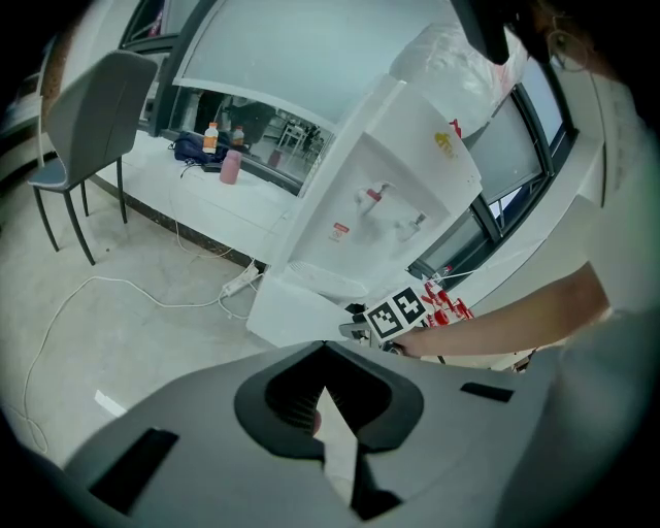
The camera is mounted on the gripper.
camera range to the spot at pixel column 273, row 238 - 0.677 m
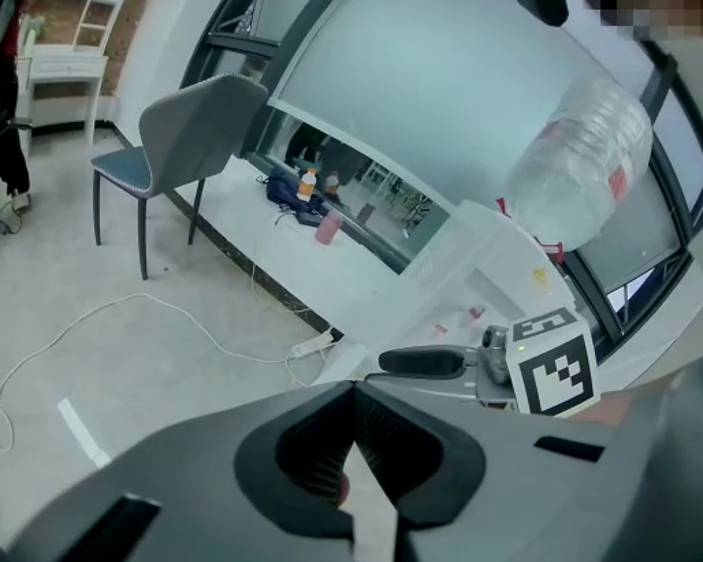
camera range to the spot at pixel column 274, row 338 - 0.851 m
